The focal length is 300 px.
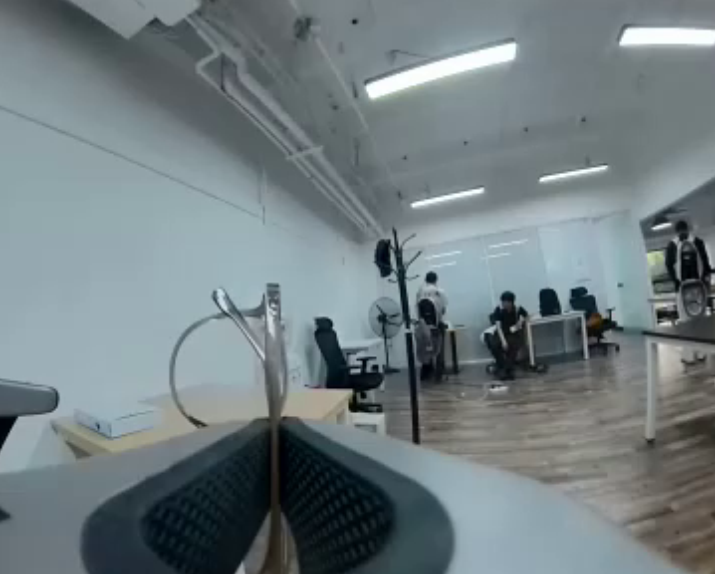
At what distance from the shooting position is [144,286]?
55.31 inches

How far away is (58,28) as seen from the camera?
798 millimetres

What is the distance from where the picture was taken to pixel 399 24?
2357mm

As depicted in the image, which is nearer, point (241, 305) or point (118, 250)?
point (118, 250)

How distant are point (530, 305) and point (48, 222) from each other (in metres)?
6.203

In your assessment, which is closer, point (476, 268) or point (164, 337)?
point (164, 337)

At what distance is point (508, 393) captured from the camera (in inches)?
137.67

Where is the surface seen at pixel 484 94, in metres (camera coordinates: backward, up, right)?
(-3.611, 2.507, 1.819)

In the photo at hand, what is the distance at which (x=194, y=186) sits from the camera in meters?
1.895

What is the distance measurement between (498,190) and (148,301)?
6.044 m

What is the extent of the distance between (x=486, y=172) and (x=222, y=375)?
5.907 metres

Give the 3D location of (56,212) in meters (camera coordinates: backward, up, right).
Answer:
(-0.923, 0.346, -1.368)

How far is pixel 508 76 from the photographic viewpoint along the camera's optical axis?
3.257m

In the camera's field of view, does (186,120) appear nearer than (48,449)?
No

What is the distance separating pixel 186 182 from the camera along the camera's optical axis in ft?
5.963

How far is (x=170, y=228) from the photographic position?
1643 mm

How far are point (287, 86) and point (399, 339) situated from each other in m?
4.629
